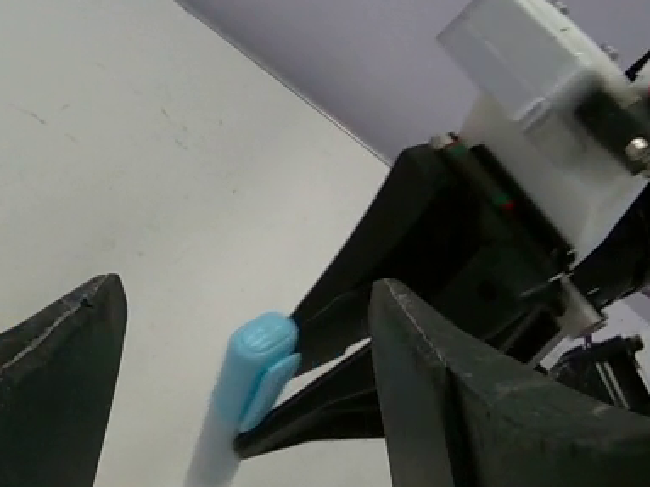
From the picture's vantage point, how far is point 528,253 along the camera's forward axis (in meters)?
0.20

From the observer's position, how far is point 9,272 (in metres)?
0.47

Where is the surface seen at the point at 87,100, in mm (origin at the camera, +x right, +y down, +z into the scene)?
(-223, -134, 605)

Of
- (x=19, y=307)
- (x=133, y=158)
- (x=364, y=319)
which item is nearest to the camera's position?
(x=364, y=319)

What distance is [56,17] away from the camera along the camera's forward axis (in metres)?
0.65

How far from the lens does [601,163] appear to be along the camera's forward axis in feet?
0.60

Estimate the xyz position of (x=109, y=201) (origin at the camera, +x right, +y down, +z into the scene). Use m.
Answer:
(-0.182, -0.036, 0.550)

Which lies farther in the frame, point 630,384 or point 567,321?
point 630,384

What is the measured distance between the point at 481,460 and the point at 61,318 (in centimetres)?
7.3

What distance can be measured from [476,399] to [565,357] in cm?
48.7

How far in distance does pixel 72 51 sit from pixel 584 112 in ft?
1.92

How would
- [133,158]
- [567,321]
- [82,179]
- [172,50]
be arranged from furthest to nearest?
1. [172,50]
2. [133,158]
3. [82,179]
4. [567,321]

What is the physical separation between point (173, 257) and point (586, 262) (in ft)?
1.23

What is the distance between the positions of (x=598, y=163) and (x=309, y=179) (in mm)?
520

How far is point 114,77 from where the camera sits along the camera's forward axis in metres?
0.64

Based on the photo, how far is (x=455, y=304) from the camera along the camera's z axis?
0.21 m

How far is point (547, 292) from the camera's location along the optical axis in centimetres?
20.0

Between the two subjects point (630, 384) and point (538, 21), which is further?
point (630, 384)

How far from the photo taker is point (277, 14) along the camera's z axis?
0.79m

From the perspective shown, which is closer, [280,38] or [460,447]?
[460,447]

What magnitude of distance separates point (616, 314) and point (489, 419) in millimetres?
768

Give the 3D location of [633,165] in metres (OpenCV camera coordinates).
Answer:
(0.078, -0.020, 0.175)

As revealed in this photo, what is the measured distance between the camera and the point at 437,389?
0.09 m
